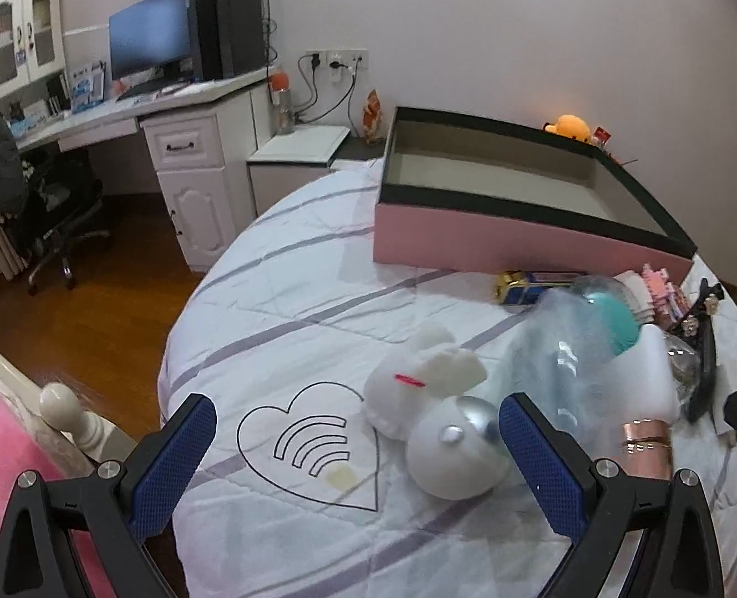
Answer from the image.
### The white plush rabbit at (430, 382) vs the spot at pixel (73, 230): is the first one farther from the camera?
nope

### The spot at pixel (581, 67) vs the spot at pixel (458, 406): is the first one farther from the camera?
yep

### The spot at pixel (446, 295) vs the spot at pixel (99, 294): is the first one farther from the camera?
nope

